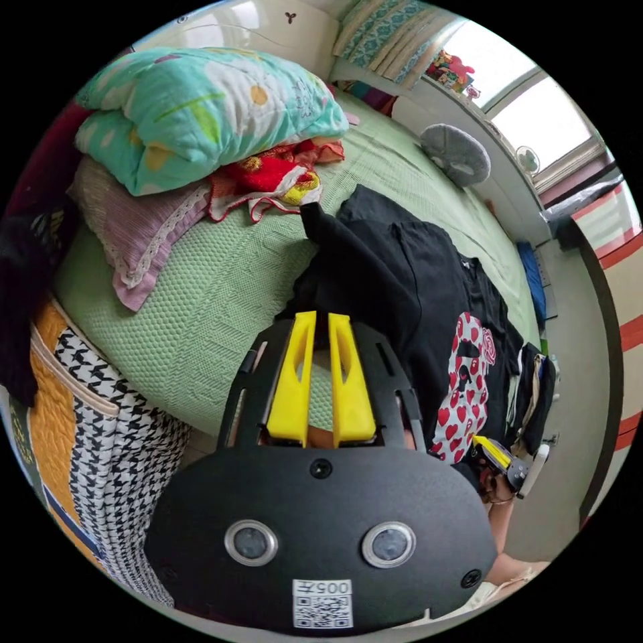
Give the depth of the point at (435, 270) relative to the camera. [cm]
I'd say 32.5 centimeters.
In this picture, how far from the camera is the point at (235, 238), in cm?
23.3 centimeters from the camera.
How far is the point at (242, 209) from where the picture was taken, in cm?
The point at (242, 209) sits about 24.2 centimeters away.
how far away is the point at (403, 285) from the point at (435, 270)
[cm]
It comes to 11.9 centimeters.
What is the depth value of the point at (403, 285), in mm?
That's 275 millimeters.
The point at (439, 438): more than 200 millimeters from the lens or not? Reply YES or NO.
YES
